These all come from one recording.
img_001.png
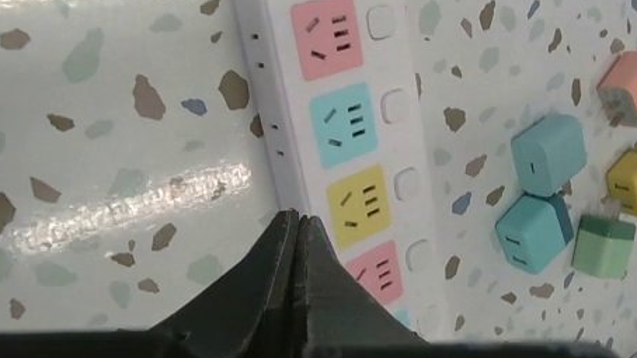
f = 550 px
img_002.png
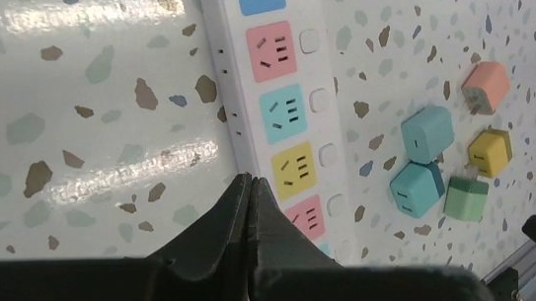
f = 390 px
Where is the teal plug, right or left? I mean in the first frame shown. Right.
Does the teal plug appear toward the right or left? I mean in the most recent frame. Right.
